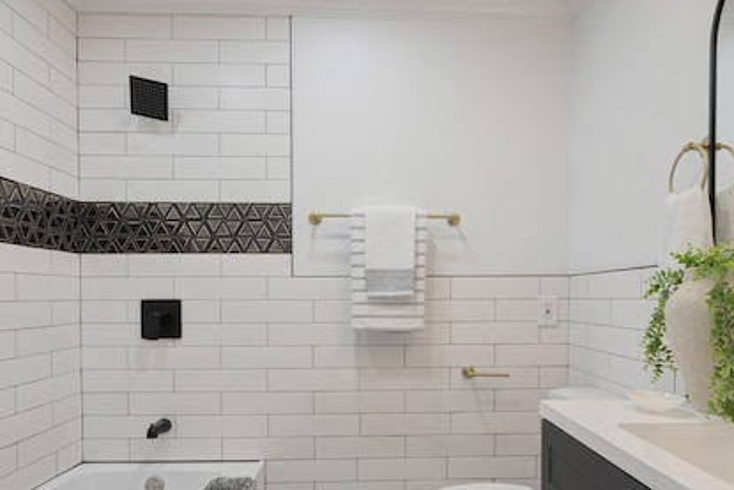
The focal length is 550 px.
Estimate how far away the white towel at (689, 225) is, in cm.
142.0
